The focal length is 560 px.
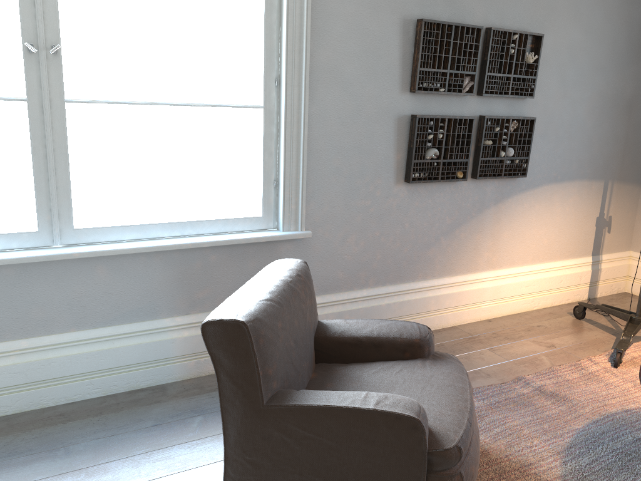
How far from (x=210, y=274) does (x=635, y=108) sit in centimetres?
358

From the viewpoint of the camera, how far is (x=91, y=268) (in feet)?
8.87

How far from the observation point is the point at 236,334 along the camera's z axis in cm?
181

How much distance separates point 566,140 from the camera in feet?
13.4

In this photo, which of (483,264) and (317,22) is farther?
(483,264)

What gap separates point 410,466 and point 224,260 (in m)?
1.61

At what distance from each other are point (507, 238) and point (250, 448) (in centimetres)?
276

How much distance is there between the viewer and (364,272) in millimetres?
3484

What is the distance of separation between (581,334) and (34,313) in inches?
134

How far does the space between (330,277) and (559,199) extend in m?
2.00

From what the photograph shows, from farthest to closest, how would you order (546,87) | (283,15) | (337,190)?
1. (546,87)
2. (337,190)
3. (283,15)

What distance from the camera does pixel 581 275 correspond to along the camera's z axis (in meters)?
4.46

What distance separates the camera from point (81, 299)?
271cm

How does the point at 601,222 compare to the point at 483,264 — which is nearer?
the point at 483,264

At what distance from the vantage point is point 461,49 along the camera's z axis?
3.38 meters

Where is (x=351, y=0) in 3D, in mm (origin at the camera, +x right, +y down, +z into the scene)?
(170, -1291, 3040)

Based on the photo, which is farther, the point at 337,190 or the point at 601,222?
the point at 601,222

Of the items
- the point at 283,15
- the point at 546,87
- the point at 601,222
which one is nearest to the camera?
the point at 283,15

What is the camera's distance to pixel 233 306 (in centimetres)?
192

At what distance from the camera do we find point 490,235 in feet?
12.9

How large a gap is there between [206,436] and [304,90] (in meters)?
1.81

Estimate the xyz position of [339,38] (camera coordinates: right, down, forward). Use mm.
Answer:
(105, -1091, 3055)

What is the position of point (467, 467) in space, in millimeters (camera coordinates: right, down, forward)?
(491, 768, 1849)
